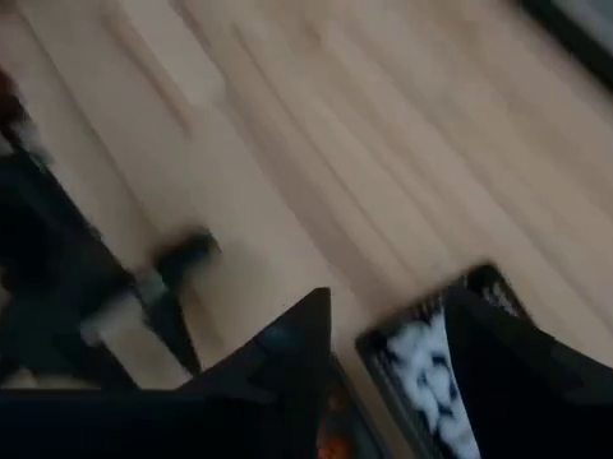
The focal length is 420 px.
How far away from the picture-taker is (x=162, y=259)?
11.63 inches

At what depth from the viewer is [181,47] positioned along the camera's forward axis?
0.436m

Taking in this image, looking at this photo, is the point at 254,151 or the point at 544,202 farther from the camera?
the point at 254,151

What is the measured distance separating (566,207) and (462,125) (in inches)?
4.32

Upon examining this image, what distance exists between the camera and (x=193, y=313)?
0.372 m

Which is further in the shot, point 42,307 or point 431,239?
point 431,239

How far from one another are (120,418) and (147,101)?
17.44 inches

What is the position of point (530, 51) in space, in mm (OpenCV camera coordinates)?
(200, -159, 350)

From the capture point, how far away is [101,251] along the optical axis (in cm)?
30.7

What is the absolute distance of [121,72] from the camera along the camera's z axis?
0.447 m

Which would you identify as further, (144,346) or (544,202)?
(144,346)

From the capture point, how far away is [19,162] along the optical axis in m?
0.293

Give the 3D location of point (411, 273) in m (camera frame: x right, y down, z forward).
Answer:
(0.087, 0.036, 0.335)

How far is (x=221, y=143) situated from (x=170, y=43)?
5.15 inches

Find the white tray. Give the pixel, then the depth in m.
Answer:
(429, 370), 0.289 m

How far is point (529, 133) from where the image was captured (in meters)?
0.336

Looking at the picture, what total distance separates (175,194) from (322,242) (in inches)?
5.87

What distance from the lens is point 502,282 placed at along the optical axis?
271mm
